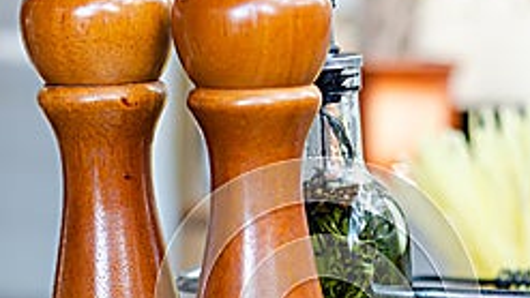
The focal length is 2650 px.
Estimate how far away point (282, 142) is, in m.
0.997
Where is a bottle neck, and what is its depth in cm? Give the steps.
Location: (337, 121)
Opposite edges: (331, 170), (342, 69)
Apparent size = √((342 − 331)² + (170 − 69)²) = 102 px
Physical size ≈ 4.1 cm
Distance = focal length × physical size / apparent size = 2650 × 4.1 / 102 = 106.5 cm
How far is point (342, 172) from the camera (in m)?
1.075
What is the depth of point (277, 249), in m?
1.001
